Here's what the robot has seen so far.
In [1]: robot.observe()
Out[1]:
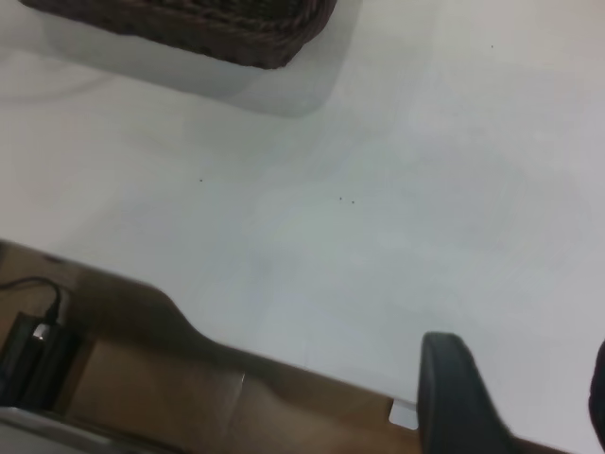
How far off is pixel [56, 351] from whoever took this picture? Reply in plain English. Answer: Maybe 120 cm.
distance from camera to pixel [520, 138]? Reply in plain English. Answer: About 44 cm from the camera.
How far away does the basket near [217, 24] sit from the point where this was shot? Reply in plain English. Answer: The camera is 36 cm from the basket near [217, 24].
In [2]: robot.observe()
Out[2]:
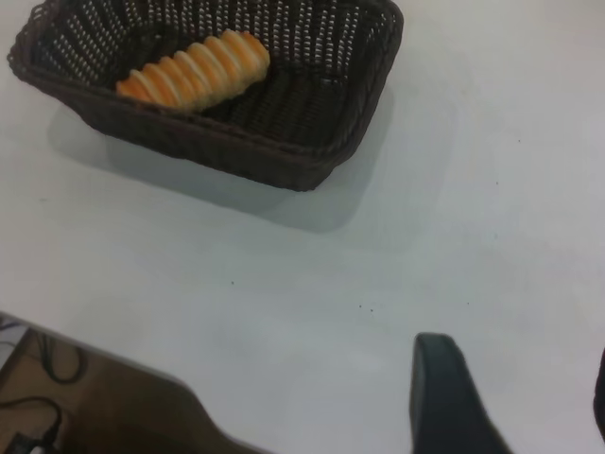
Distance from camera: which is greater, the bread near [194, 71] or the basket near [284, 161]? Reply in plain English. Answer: The bread, by depth.
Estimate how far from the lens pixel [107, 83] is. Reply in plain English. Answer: Looks like 56 cm.
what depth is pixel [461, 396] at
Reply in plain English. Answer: Around 10 cm.
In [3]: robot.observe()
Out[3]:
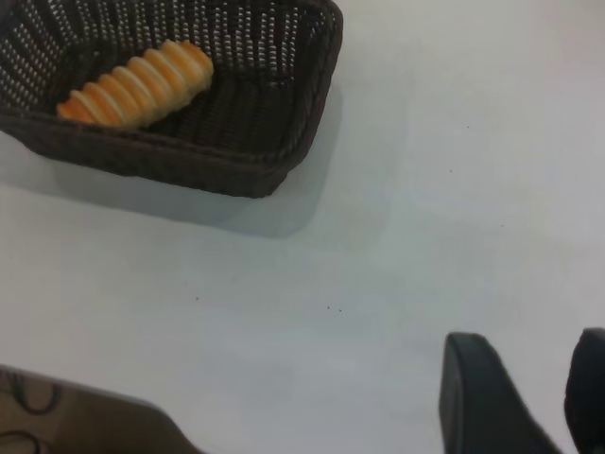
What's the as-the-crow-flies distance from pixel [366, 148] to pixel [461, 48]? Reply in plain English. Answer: It comes to 17 cm.
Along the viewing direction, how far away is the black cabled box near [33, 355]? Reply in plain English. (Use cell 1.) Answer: About 120 cm.
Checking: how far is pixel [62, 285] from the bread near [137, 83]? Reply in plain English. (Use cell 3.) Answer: My estimate is 18 cm.
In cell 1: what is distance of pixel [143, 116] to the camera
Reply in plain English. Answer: Looks like 45 cm.
